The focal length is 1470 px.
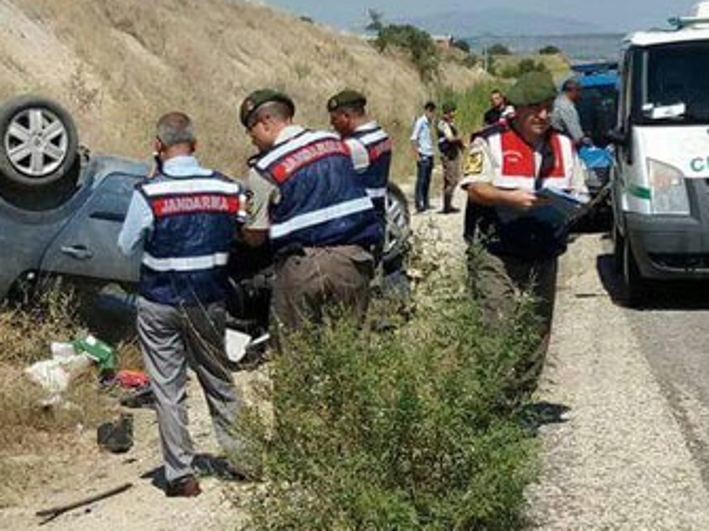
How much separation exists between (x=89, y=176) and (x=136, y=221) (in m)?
2.68

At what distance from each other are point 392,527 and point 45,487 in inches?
101

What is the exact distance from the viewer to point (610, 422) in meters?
7.67

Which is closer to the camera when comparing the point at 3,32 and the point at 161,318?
the point at 161,318

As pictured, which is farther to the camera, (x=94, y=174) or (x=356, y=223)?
(x=94, y=174)

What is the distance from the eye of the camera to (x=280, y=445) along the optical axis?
551 centimetres

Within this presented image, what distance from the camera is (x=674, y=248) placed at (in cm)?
1084

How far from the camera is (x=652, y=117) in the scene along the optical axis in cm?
1127

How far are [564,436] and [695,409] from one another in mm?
898

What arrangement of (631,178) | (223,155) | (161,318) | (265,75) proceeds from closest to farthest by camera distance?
(161,318) → (631,178) → (223,155) → (265,75)

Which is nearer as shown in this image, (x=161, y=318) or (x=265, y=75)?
(x=161, y=318)

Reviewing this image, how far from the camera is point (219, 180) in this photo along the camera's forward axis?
6765mm

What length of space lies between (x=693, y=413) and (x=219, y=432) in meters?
2.58

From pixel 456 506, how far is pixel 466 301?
53.9 inches

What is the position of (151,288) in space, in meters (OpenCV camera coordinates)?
(-0.93, 0.11, 6.71)

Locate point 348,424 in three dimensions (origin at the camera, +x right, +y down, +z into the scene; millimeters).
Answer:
(-23, 580, 5361)

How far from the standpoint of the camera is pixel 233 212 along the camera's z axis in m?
6.82

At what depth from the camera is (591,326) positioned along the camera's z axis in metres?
10.8

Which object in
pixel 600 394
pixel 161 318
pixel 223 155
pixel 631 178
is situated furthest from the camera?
pixel 223 155

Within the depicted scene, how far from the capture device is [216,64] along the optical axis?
120 feet

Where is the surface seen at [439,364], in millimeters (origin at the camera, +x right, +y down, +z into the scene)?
(324, 382, 5641)

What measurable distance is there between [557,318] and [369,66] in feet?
148

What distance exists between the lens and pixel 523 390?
695 centimetres
